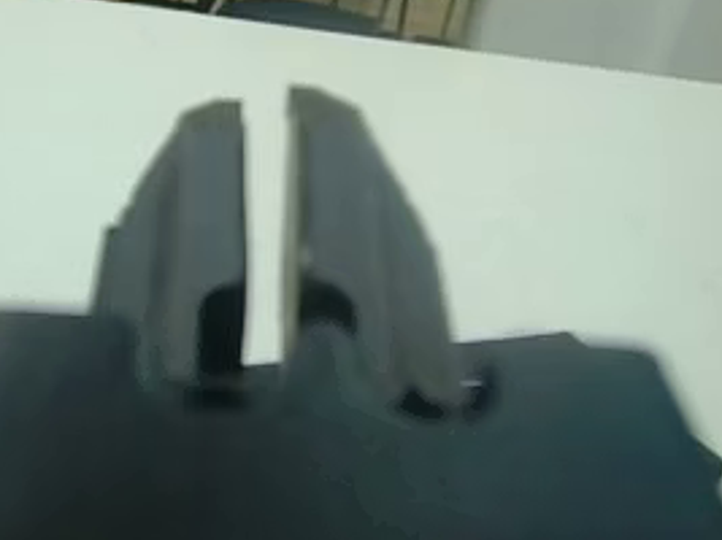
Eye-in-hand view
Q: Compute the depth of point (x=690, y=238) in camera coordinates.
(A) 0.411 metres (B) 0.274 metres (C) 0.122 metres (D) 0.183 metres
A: (A)
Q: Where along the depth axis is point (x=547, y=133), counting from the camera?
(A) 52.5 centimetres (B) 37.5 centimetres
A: (A)
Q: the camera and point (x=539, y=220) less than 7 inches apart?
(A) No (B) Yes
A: (A)
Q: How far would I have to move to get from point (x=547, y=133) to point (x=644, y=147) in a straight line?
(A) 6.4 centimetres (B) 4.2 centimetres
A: (A)
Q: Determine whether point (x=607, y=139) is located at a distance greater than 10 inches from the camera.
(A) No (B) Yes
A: (B)
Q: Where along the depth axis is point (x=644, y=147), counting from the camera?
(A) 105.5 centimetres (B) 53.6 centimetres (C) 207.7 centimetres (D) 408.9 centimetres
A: (B)
